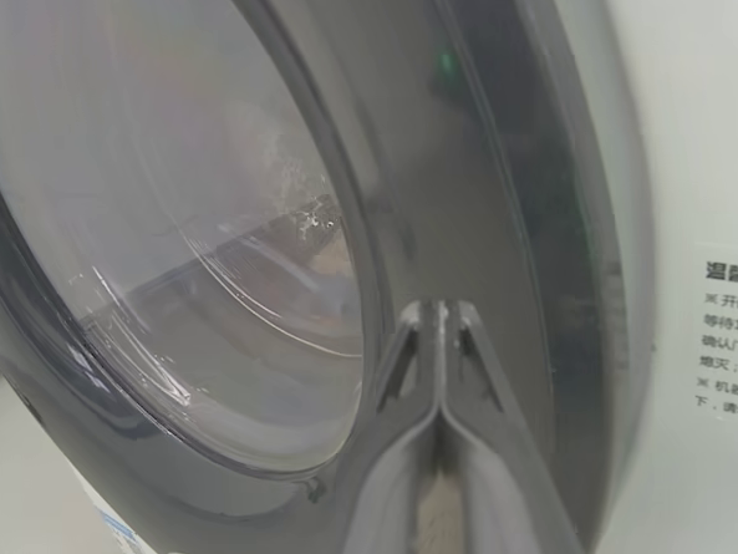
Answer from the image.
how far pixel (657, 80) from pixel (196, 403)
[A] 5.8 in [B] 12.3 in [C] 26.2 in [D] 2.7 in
B
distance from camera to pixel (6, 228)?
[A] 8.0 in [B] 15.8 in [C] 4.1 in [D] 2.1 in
B
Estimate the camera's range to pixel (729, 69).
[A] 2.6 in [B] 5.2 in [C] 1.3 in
B
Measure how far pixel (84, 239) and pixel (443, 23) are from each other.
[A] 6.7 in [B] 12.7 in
B
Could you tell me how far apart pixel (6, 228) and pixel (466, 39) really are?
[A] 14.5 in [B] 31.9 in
A
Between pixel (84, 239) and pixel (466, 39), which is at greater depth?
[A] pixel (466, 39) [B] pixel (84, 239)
B
